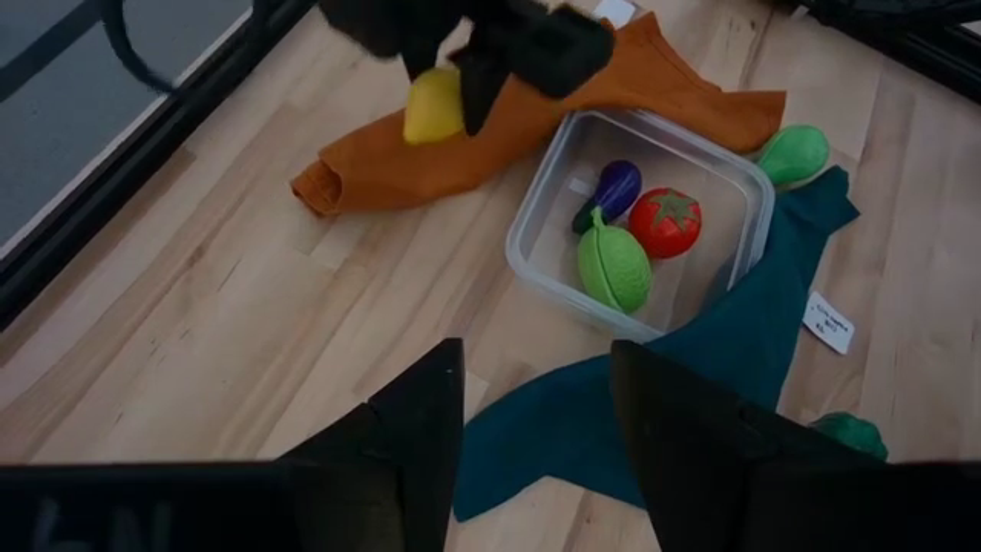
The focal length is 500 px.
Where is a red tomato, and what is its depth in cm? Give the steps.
Location: (666, 220)
Edge pixels: (641, 197), (690, 247)
Size in pixels = √((690 − 641)² + (247 − 197)²) = 70 px
True size ≈ 5.4 cm
Depth = focal length × true size ÷ size in pixels = 500 × 5.4 ÷ 70 = 38.6 cm
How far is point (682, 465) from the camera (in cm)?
7.5
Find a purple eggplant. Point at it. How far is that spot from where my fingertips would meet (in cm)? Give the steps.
Where the fingertips would meet: pixel (539, 367), depth ≈ 11.0 cm
Purple eggplant: pixel (615, 187), depth ≈ 39.6 cm
Ahead = object depth − fingertip depth = 39.6 − 11.0 = 28.6 cm
Right of the fingertips ≈ 8.7 cm
Down from the fingertips ≈ -9.3 cm
Total distance = √(ahead² + right² + down²) = √(28.6² + 8.7² + (-9.3)²) = 31.3 cm
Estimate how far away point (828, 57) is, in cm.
54.8
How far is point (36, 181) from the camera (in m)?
1.224
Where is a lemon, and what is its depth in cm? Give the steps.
Location: (434, 105)
Edge pixels: (428, 71), (434, 141)
Size in pixels = √((434 − 428)² + (141 − 71)²) = 70 px
True size ≈ 4.5 cm
Depth = focal length × true size ÷ size in pixels = 500 × 4.5 ÷ 70 = 32.1 cm
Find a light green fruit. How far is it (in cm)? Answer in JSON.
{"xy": [615, 264], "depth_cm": 35.9}
